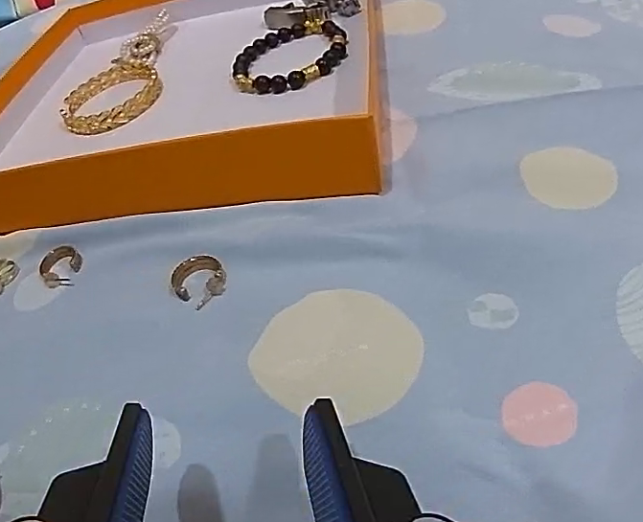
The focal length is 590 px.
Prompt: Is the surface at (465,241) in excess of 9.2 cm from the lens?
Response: yep

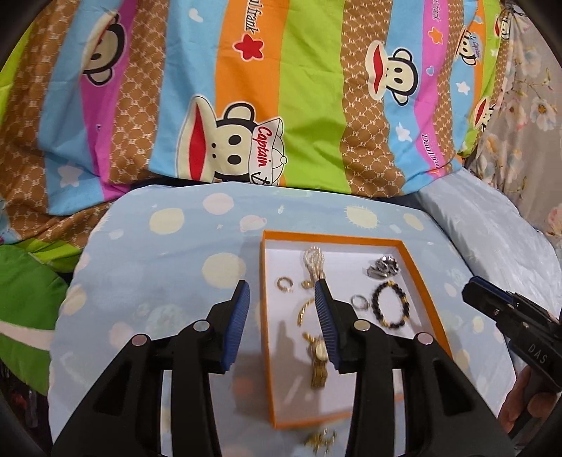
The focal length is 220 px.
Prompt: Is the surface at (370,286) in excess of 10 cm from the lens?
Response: yep

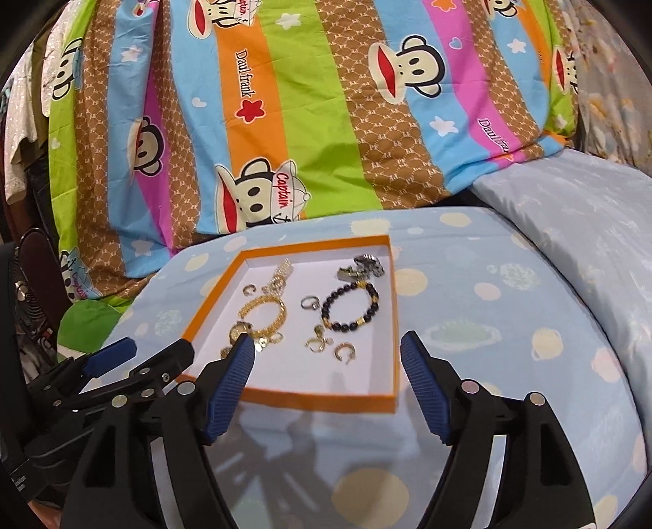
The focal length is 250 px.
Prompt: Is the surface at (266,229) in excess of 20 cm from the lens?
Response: yep

